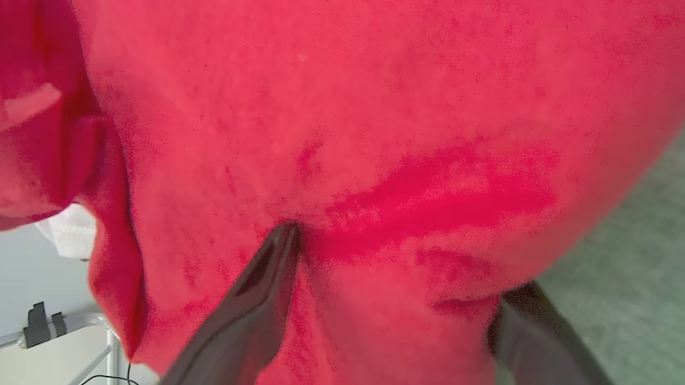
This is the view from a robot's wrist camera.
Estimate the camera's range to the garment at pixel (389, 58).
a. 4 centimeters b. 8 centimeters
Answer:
b. 8 centimeters
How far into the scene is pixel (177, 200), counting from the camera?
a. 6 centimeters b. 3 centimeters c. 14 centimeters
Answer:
c. 14 centimeters
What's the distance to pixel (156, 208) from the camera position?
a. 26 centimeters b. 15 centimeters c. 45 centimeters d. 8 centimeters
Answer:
b. 15 centimeters
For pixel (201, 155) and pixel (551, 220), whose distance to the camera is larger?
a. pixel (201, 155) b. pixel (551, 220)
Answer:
a. pixel (201, 155)
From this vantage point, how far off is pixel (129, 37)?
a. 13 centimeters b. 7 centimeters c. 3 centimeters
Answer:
a. 13 centimeters
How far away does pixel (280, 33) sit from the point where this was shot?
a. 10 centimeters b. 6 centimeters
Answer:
a. 10 centimeters
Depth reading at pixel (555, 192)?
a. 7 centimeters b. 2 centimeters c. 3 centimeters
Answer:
a. 7 centimeters
